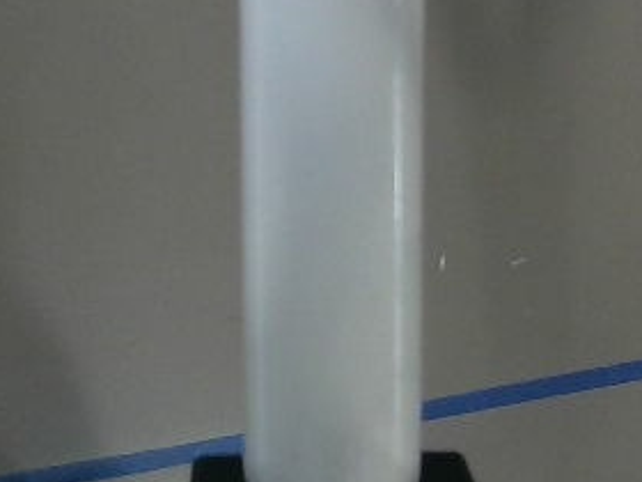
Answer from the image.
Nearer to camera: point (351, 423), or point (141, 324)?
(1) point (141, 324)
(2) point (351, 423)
2

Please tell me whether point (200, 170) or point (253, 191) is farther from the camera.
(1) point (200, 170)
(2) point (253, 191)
1

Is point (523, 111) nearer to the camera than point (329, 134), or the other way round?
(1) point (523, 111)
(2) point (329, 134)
2

